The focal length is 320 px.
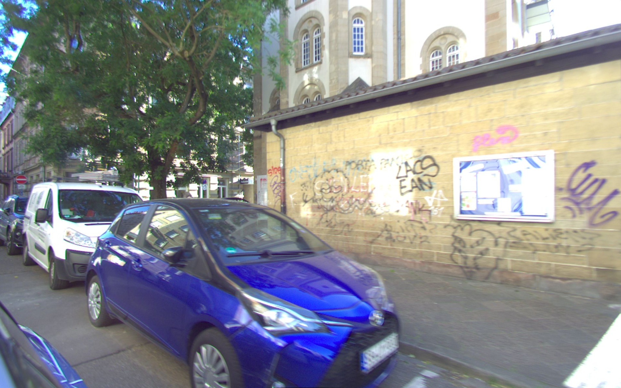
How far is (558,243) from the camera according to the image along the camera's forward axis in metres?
4.62

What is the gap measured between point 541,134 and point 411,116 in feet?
6.78

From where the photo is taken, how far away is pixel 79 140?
10853 millimetres

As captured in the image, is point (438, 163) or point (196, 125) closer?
point (438, 163)

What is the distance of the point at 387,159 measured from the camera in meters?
6.36

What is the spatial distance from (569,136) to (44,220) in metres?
8.57

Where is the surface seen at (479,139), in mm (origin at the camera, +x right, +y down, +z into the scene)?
(2867, -863, 5320)

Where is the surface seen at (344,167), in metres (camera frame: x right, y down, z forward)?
(0.85, -0.54, 7.09)

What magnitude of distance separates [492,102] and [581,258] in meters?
2.56

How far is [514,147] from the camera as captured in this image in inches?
197

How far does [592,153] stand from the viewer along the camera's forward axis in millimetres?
4431

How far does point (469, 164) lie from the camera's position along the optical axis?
5.42 metres

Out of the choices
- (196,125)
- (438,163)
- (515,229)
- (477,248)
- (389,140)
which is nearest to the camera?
(515,229)

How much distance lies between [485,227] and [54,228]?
279 inches

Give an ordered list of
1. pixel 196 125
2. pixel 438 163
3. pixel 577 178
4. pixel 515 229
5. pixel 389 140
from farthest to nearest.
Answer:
pixel 196 125 → pixel 389 140 → pixel 438 163 → pixel 515 229 → pixel 577 178

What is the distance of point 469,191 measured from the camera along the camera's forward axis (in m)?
5.44

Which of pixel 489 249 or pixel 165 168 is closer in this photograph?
pixel 489 249

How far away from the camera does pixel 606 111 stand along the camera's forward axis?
4.30 meters

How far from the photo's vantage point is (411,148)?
6.06 m

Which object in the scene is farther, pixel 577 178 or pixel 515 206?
pixel 515 206

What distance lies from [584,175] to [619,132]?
64 centimetres

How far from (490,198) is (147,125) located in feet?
36.8

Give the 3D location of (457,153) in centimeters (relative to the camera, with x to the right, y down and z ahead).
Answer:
(261, -66, 555)
